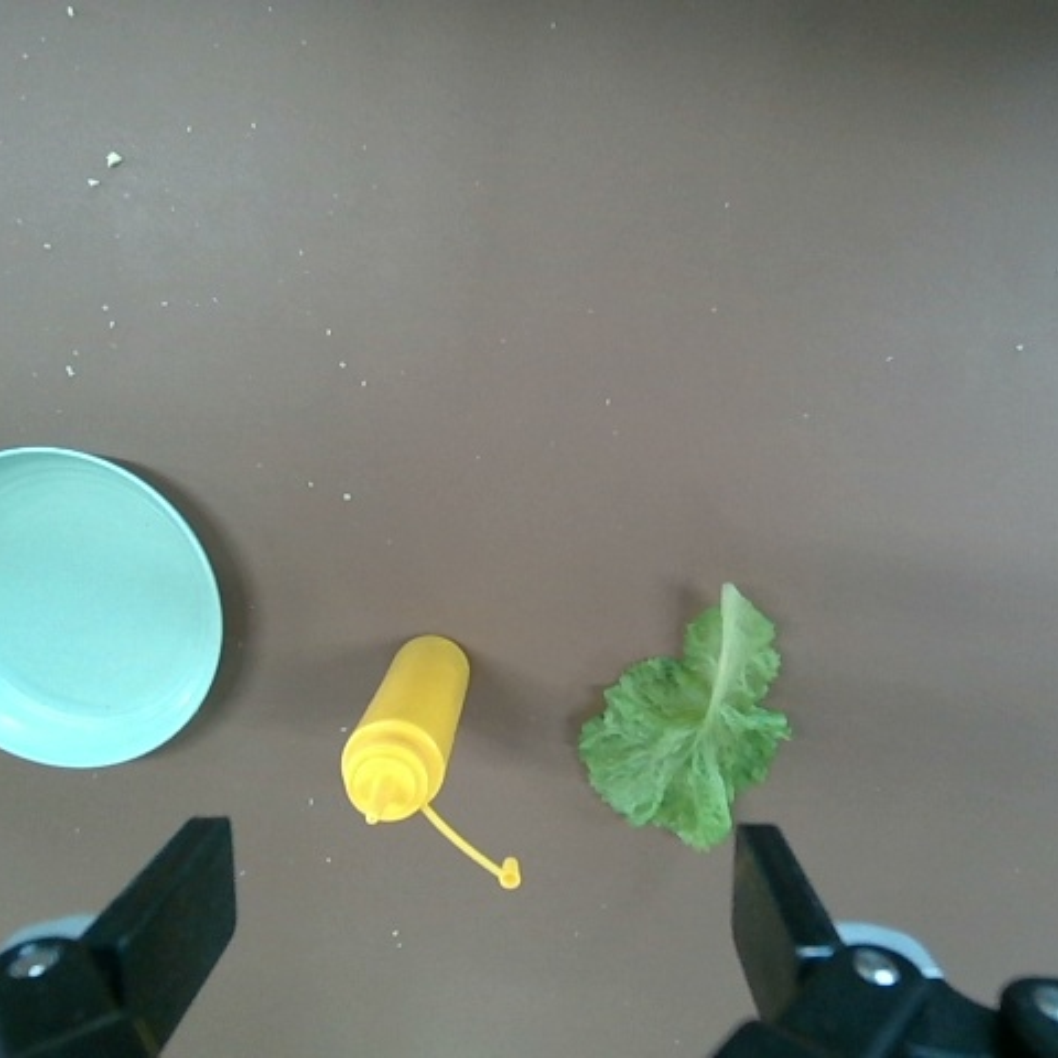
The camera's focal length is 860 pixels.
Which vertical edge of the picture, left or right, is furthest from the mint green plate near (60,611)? right
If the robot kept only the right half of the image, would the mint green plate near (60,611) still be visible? no
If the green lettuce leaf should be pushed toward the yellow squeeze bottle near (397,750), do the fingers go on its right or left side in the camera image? right
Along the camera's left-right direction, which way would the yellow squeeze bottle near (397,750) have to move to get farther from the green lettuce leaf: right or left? left
